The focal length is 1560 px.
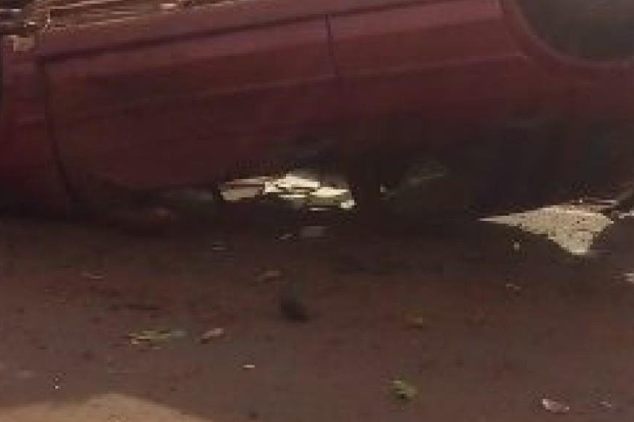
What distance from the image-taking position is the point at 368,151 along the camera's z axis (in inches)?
234

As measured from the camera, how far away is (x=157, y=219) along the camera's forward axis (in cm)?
631

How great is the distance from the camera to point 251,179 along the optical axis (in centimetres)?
637

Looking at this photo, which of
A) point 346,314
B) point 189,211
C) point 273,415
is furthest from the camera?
point 189,211

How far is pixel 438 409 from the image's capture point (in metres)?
4.64

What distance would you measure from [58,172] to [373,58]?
144 cm

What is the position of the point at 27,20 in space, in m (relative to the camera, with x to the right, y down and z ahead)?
(-1.16, -0.76, 6.25)

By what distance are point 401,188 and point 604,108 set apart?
947 mm

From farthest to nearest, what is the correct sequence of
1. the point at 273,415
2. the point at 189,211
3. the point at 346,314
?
the point at 189,211 → the point at 346,314 → the point at 273,415

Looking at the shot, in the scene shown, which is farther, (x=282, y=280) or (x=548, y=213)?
(x=548, y=213)

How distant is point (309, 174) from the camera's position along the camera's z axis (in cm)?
664

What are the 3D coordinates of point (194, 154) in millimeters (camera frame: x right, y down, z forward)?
(-473, -219, 6013)

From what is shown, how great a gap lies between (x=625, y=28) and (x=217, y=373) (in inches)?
73.1

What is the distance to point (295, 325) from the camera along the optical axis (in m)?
5.36

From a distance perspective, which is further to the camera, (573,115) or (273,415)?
(573,115)

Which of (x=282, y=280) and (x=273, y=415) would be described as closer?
(x=273, y=415)

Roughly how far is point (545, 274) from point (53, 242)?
6.41ft

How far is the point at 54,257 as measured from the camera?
19.9 ft

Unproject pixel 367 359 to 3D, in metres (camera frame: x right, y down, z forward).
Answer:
(0.16, 0.48, 5.03)

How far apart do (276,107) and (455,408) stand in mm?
1602

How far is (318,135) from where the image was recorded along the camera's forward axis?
586 cm

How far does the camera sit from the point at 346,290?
5.73 meters

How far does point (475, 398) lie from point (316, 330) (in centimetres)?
76
